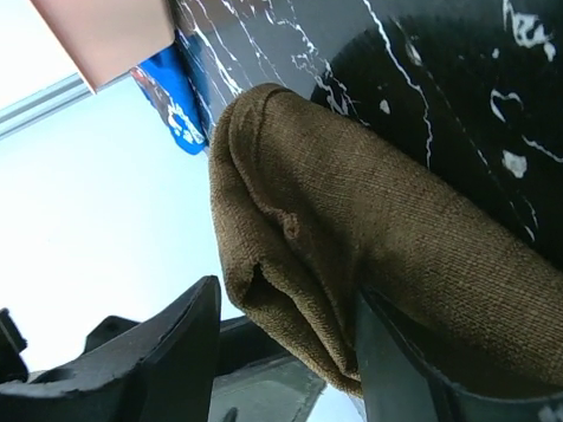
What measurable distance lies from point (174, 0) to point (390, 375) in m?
0.323

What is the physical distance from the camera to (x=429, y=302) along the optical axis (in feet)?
0.385

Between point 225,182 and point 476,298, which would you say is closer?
point 476,298

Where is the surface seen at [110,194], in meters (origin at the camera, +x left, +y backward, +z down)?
(0.267, -0.728, -0.025)

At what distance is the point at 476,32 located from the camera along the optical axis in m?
0.092

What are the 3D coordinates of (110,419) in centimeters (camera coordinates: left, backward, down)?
(2.3, -6.1, 2.8)

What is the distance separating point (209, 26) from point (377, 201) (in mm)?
199

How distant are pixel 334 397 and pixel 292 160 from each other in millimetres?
647

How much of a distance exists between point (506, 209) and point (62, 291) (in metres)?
0.715

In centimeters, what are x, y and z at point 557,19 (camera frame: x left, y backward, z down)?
(-4.4, -7.5, -3.1)

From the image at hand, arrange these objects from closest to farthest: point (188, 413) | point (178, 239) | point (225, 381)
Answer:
1. point (188, 413)
2. point (225, 381)
3. point (178, 239)

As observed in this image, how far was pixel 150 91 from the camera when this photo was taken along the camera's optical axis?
659 millimetres

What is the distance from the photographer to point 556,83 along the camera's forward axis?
8.1cm

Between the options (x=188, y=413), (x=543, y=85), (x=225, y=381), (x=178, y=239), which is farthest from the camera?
(x=178, y=239)

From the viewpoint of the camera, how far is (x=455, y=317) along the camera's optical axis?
11.1cm

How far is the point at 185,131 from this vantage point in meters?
0.612

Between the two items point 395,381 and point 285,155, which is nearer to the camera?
point 395,381

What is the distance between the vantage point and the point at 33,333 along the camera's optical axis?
685 mm

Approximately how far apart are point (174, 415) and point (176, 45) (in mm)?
397

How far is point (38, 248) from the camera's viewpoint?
2.311 feet

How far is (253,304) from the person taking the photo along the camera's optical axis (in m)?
0.139

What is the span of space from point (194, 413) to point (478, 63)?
4.05 inches

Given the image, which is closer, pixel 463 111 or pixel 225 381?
pixel 463 111
